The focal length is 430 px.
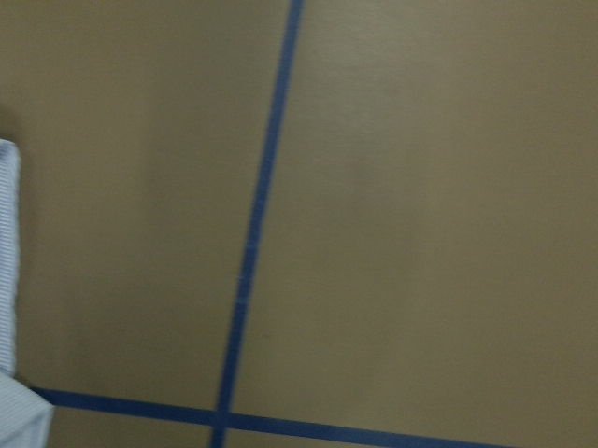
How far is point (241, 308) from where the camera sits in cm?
29.8

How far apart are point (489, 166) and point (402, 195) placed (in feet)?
0.23

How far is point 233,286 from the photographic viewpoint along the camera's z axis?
298 mm

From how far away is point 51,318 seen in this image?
0.943 ft

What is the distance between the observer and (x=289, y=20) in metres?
0.31

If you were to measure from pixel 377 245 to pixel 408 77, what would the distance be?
0.13 meters

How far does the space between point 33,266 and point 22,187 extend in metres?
0.05

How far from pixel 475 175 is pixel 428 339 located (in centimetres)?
12.5

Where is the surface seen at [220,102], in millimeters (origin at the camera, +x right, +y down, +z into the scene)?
(-56, -86, 306)

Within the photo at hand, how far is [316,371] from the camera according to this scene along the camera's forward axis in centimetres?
30.0

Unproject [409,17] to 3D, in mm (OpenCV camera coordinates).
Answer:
(82, -153, 322)

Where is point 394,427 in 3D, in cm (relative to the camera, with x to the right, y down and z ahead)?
(6.6, 14.3, 30.1)

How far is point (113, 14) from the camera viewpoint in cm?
30.4

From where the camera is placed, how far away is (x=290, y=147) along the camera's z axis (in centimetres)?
30.9

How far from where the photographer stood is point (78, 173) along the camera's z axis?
0.29 meters

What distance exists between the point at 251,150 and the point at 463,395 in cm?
23.1

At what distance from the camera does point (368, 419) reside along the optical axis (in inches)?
11.82

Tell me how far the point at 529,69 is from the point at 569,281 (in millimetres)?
163

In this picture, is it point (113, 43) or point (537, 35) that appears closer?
point (113, 43)

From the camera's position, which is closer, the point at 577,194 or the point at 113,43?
the point at 113,43

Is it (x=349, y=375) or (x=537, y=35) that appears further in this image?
(x=537, y=35)
